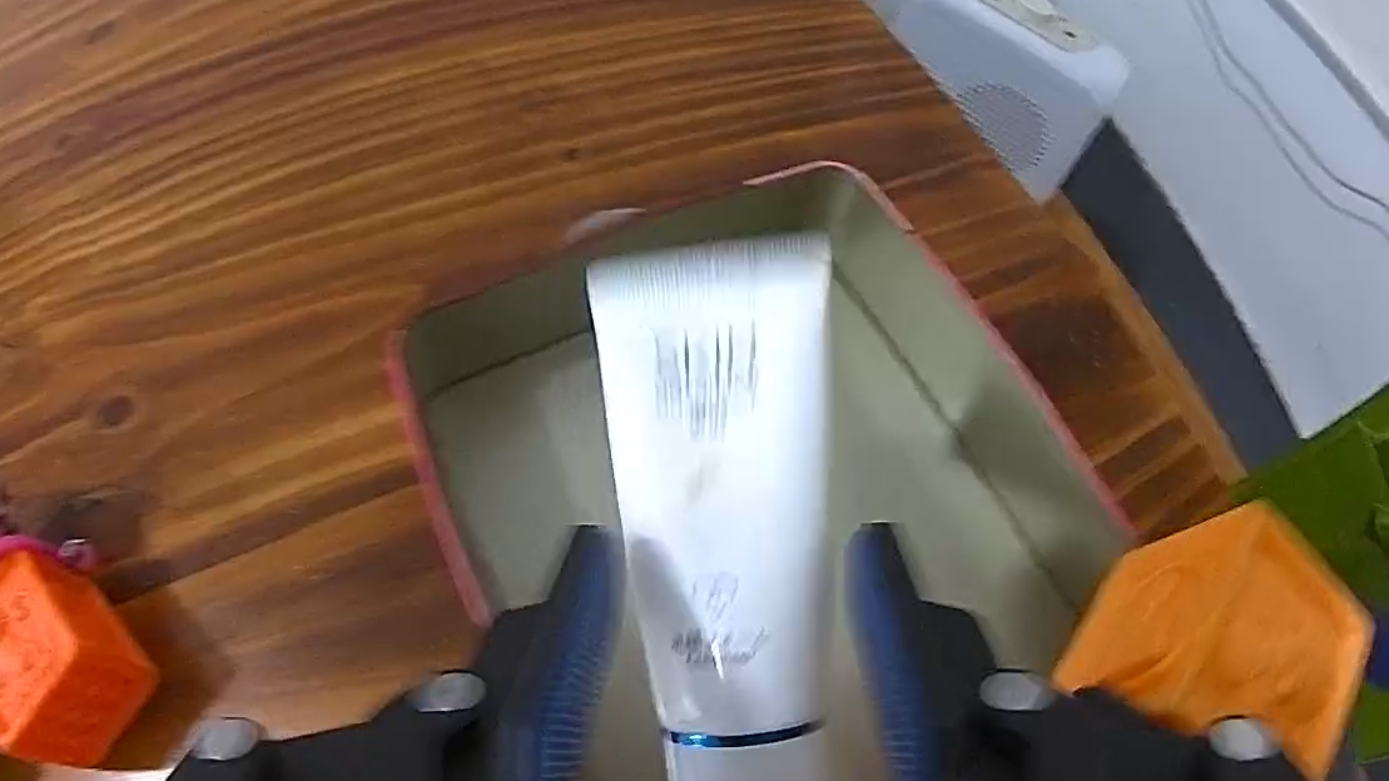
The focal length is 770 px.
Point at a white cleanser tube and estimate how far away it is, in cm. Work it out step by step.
Position in the image: (710, 339)
Edges: (624, 542), (824, 515)
Apparent span = sqrt((824 - 624)**2 + (542 - 515)**2) = 202 px
Real span ~ 2.9 cm
Distance from the camera = focal length * real span / apparent span = 770 * 2.9 / 202 = 11.1 cm
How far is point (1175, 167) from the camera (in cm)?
113.2
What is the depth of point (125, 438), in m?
0.235
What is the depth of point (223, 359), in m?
0.260
